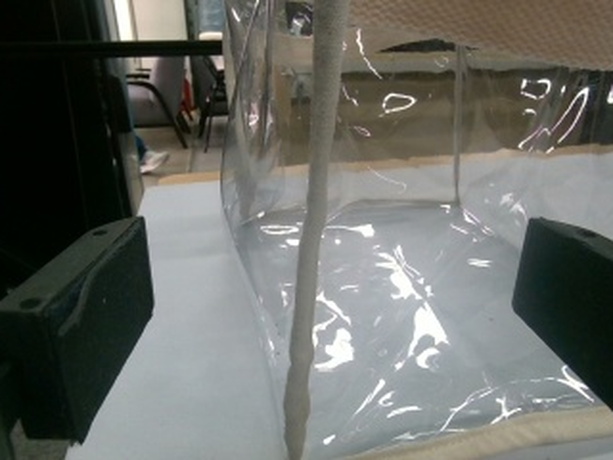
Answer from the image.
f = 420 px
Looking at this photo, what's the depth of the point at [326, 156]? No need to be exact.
about 11 centimetres
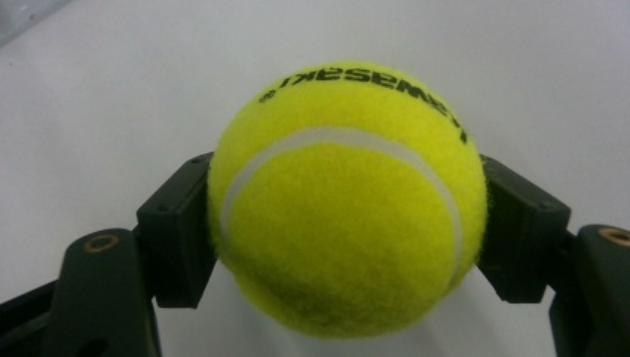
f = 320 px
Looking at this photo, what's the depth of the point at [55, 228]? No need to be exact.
about 14 centimetres
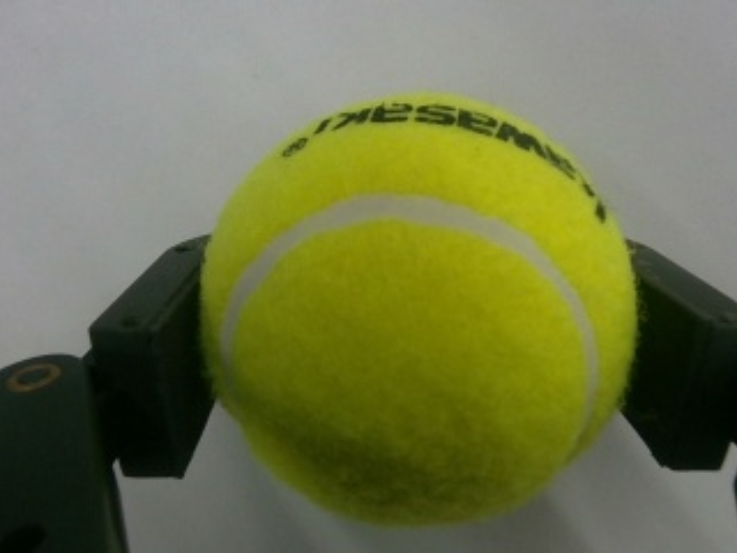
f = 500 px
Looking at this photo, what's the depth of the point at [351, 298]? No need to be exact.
about 6 centimetres
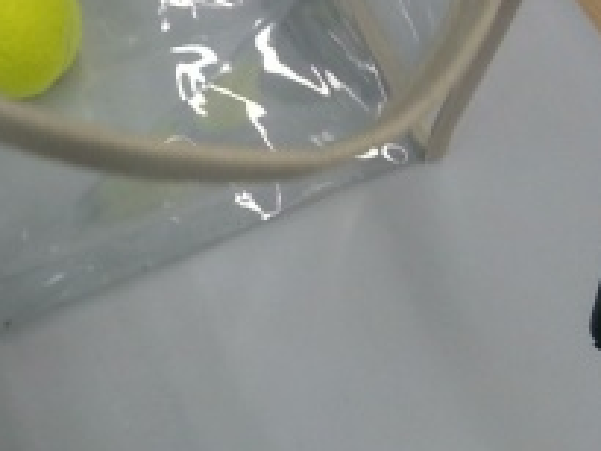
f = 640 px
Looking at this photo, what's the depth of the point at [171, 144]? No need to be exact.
about 29 centimetres
